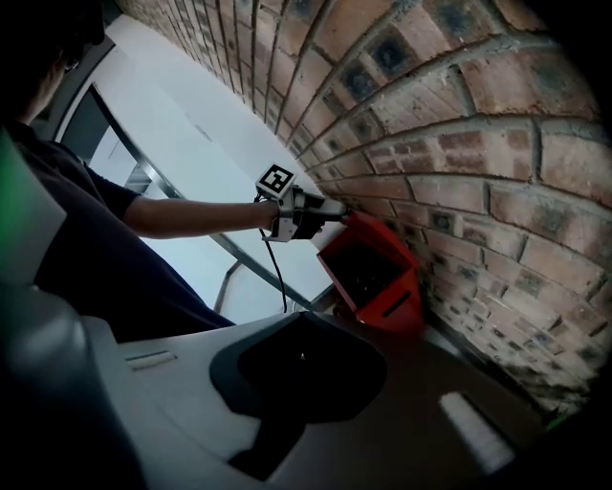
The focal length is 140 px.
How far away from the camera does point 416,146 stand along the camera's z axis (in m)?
0.14

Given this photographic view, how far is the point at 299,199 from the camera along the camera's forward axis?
10.78 inches

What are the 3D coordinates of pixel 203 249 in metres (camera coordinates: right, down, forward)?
(-2.641, 0.215, 3.338)

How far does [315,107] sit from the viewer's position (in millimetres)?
217

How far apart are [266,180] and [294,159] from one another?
33.2cm

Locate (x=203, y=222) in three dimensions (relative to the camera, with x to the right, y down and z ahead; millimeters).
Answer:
(-194, -36, 244)

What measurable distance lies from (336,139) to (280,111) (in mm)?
191

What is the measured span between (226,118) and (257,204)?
19.18 inches

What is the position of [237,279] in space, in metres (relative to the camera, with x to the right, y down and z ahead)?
(-1.541, 0.900, 3.120)

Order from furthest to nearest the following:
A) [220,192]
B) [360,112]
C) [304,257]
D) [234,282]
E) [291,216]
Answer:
[234,282], [304,257], [220,192], [291,216], [360,112]

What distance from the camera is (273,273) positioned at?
0.88m

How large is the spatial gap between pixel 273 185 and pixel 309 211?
0.284ft

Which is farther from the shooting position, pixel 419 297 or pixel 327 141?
pixel 419 297

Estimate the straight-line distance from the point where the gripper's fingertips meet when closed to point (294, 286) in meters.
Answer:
0.89

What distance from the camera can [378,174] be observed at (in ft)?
0.81

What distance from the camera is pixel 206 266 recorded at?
10.566ft

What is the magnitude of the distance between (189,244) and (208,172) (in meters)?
3.63

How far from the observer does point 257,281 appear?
234.2cm

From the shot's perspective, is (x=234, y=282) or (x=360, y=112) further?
(x=234, y=282)

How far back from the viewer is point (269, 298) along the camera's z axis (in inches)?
70.27

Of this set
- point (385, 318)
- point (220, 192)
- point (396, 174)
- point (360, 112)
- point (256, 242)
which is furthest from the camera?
point (256, 242)

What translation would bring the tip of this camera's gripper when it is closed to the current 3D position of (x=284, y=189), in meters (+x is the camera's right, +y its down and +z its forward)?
(-0.030, -0.151, 0.155)

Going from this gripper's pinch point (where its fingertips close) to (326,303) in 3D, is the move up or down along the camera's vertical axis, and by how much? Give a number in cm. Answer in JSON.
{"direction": "down", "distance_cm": 43.4}

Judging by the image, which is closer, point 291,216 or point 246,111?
point 291,216

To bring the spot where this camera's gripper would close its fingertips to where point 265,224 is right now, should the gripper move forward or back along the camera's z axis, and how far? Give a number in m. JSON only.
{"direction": "forward", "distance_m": 0.189}

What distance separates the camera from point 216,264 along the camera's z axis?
3563 millimetres

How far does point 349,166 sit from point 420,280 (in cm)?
43.5
